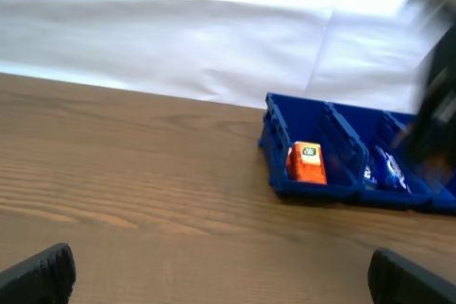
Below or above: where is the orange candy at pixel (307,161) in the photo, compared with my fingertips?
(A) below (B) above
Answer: B
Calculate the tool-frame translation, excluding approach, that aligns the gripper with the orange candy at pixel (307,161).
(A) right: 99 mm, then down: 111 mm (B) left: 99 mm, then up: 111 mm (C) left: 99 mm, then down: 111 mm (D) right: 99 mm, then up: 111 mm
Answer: A
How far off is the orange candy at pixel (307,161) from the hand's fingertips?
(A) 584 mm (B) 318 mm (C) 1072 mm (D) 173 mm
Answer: B
